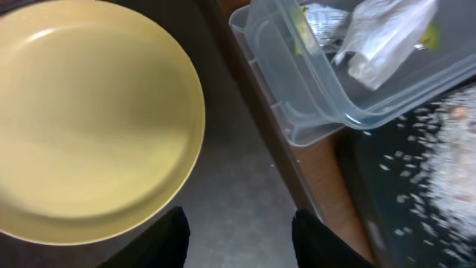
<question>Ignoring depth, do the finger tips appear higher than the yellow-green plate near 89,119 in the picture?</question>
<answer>No</answer>
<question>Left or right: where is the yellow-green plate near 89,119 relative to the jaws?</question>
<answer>Left</answer>
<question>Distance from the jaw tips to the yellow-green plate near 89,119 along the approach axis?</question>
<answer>111 mm</answer>
